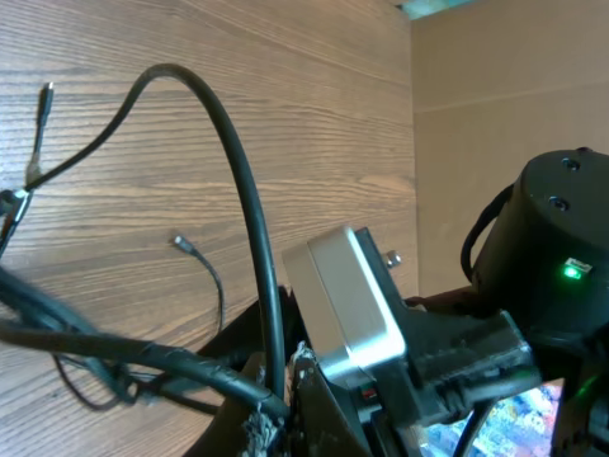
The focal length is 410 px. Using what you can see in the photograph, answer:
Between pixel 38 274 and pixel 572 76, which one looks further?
pixel 572 76

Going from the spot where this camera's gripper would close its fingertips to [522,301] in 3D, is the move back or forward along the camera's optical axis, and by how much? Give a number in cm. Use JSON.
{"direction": "forward", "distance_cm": 7.6}

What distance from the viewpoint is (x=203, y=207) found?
52.4 centimetres

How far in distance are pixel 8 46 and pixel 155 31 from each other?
16.0 cm

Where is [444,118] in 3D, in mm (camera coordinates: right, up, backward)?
(321, 252, -959)

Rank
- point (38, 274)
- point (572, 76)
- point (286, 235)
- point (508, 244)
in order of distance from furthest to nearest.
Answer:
point (572, 76), point (286, 235), point (38, 274), point (508, 244)

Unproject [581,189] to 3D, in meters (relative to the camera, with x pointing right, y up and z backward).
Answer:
(0.101, 0.014, -0.153)

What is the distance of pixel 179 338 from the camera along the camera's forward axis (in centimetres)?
49.9

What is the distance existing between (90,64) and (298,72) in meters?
0.34

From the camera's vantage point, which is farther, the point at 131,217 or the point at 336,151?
the point at 336,151

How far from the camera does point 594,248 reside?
0.457ft

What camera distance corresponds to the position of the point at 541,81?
83.5 cm

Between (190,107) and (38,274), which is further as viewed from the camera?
(190,107)

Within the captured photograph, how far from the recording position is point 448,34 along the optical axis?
3.063 ft

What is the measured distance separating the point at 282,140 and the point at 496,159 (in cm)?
51.9

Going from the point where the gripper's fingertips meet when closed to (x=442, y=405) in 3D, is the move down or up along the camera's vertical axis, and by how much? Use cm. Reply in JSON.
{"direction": "down", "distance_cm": 3.7}

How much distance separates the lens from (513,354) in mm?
171

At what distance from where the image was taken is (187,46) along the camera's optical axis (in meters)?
0.50

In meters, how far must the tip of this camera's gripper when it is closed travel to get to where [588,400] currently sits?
0.16

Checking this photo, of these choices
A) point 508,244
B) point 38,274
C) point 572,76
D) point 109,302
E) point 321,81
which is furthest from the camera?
point 572,76

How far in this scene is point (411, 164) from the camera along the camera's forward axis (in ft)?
3.25

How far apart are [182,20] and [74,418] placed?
46.1 cm

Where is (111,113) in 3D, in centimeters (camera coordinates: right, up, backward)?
(-20.6, 12.2, -42.8)

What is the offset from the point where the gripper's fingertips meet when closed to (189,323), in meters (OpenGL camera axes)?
(-0.139, -0.084, -0.415)

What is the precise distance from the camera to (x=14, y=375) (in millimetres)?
362

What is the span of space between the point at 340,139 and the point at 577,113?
0.46m

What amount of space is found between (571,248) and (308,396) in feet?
0.39
